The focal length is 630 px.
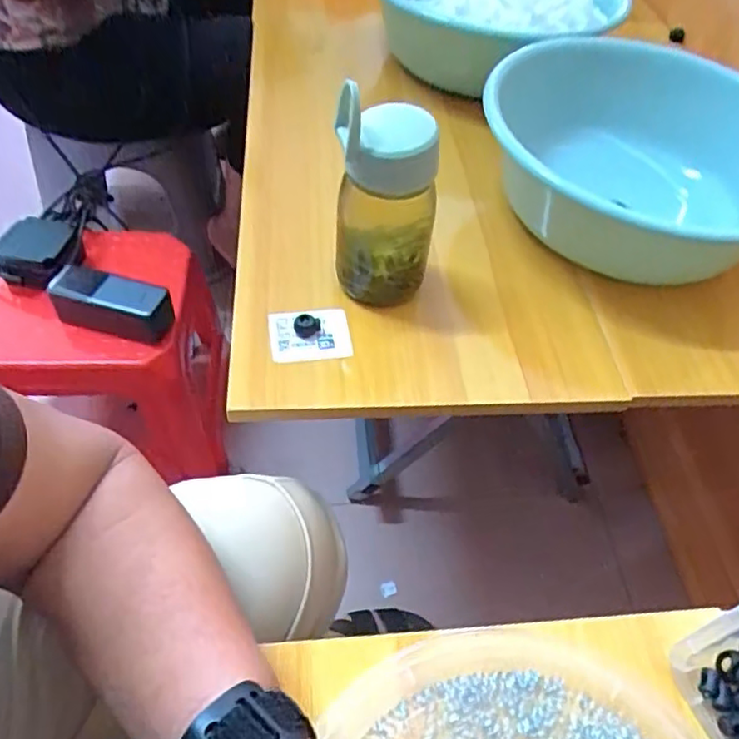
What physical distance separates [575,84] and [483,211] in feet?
0.534

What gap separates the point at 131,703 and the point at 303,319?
10.82 inches

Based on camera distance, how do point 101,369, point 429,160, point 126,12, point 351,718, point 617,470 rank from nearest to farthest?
point 351,718
point 429,160
point 101,369
point 126,12
point 617,470

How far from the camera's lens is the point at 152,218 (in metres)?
1.286

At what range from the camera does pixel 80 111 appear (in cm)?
84.2

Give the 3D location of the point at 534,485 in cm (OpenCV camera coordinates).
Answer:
(25.0, 17.6, 92.7)

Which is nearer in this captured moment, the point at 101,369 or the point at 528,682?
the point at 528,682

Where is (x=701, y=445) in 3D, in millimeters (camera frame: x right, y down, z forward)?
(477, 109, 871)

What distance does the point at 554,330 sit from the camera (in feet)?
1.942

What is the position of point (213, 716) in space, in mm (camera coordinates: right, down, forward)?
(-59, 131, 236)

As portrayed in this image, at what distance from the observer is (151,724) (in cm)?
25.6

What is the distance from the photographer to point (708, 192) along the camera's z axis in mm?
593

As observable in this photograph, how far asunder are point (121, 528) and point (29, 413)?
7.3cm

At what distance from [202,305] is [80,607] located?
0.736 m

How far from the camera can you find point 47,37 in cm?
78.4

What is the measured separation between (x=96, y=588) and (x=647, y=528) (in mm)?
873

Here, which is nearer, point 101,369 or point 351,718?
point 351,718

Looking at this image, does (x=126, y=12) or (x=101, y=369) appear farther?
(x=126, y=12)

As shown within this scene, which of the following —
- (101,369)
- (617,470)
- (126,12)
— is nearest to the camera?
(101,369)

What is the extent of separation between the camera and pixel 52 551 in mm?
299

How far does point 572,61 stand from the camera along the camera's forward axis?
60.8 centimetres

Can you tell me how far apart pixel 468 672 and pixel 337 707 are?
0.073 metres

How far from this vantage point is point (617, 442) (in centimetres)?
88.5
